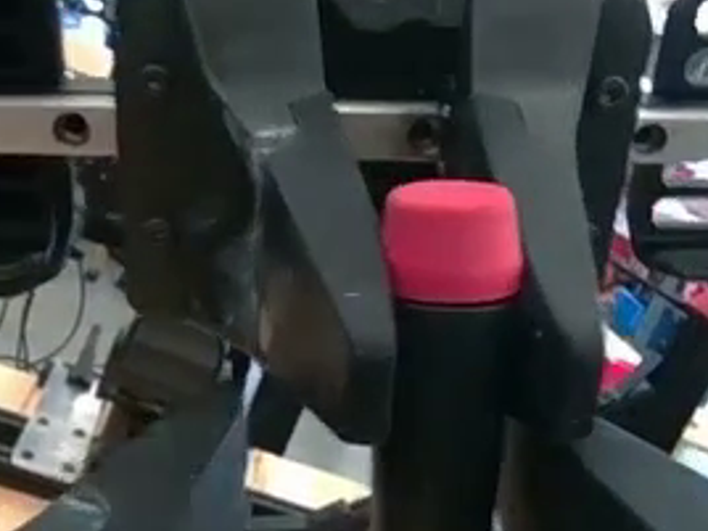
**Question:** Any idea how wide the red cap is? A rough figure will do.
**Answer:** approx. 14 millimeters

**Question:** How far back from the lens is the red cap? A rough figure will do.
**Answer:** approx. 84 millimeters

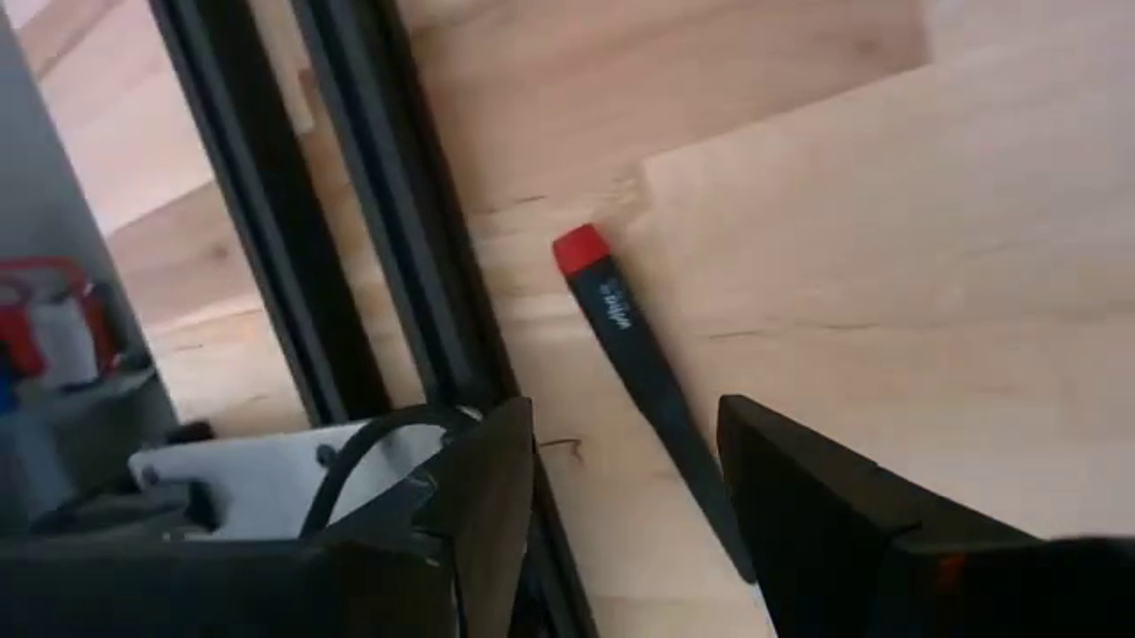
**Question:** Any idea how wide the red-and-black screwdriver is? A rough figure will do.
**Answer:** approx. 12 millimeters

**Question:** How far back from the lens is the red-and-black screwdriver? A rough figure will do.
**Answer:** approx. 155 millimeters

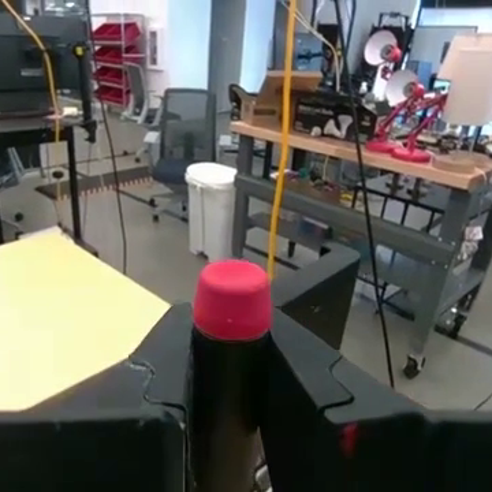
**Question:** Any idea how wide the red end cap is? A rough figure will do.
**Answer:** approx. 15 millimeters

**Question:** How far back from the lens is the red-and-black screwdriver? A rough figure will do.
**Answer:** approx. 84 millimeters

